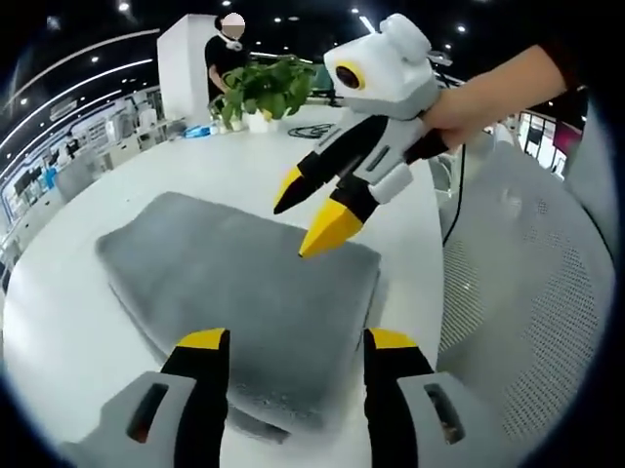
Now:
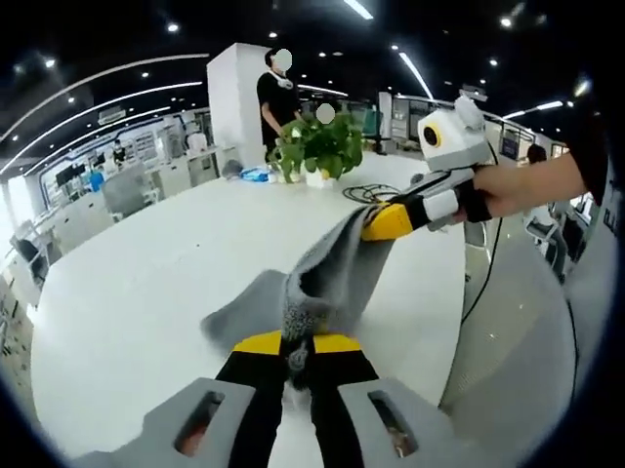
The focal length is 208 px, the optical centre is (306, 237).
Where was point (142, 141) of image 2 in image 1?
[94, 130]
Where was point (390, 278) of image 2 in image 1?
hidden
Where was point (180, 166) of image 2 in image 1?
[130, 144]
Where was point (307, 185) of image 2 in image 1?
[250, 132]
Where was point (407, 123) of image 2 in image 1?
hidden
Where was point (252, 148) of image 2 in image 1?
[203, 117]
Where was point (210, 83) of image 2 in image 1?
[160, 57]
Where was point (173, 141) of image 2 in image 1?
[123, 121]
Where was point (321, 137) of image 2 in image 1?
[262, 78]
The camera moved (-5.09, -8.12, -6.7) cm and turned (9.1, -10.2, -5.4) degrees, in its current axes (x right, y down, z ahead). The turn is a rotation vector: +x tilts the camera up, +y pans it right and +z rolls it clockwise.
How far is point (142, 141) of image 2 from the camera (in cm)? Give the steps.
Same point in image 1: (94, 130)
Lens distortion: too large to triangulate
Depth by eye: about 417.7 cm
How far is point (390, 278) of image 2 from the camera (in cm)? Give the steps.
Same point in image 1: hidden, so can't triangulate
Depth by eye: about 37.4 cm
